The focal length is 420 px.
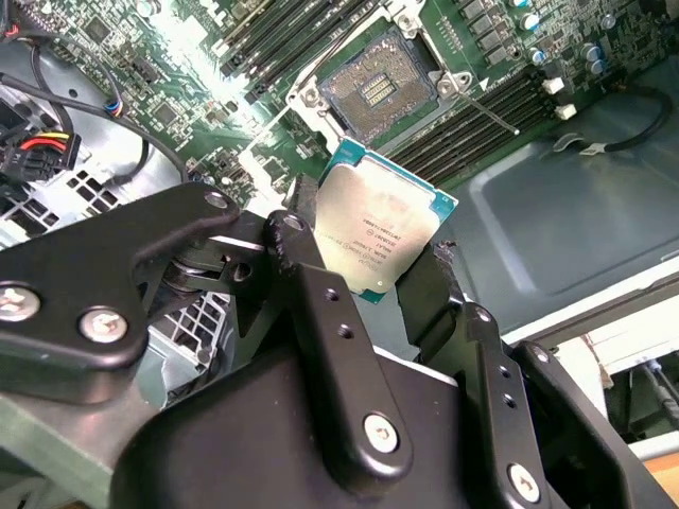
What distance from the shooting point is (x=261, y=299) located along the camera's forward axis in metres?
0.11

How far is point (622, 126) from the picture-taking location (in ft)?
0.79

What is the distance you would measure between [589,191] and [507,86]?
8.5 cm

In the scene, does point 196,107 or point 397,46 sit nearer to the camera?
point 397,46

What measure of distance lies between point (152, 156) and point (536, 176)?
0.27 metres

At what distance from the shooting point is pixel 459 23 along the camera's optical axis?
24.4 cm

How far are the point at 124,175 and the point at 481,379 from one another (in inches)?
12.10

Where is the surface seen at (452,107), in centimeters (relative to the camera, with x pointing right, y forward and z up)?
(7.4, 27.1, 9.4)

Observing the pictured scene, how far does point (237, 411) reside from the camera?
0.06 metres

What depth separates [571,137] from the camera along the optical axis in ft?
0.86

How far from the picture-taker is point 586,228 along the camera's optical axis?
212 millimetres

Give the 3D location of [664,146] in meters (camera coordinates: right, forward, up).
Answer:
(0.168, 0.213, 0.054)

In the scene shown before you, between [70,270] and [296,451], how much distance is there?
44 mm

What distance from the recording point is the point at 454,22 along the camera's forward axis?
9.60 inches

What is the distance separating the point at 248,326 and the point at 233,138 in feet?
0.69

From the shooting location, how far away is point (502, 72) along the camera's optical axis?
25.9cm

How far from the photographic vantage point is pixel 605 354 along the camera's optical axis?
444 mm

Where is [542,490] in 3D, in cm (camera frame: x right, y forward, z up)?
(3.3, 6.7, -3.9)

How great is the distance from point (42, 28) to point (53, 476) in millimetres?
287

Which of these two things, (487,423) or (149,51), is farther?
(149,51)

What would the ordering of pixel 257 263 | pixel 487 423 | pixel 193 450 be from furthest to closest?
pixel 257 263
pixel 487 423
pixel 193 450

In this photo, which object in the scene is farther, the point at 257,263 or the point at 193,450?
the point at 257,263

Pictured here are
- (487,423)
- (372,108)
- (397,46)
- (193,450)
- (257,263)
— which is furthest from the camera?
(372,108)
